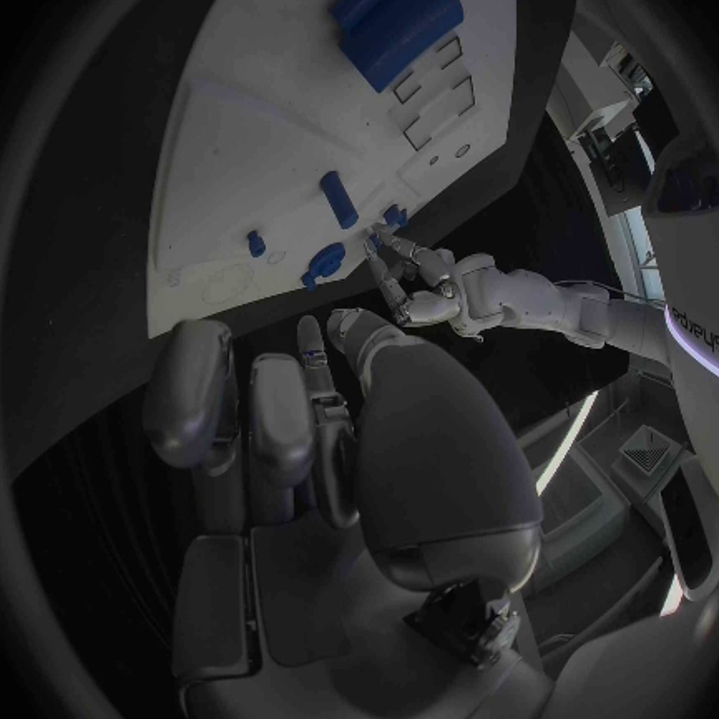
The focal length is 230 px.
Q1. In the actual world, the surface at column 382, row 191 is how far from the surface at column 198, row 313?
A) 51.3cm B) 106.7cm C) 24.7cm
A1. C) 24.7cm

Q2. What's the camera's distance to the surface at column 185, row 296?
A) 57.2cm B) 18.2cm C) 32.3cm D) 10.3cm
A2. B) 18.2cm

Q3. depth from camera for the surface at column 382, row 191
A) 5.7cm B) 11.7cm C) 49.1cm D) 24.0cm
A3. D) 24.0cm

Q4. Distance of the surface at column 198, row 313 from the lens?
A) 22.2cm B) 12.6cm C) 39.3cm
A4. A) 22.2cm

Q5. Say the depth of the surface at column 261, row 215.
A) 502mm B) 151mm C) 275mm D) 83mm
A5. B) 151mm

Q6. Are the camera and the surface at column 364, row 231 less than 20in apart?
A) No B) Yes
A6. B) Yes

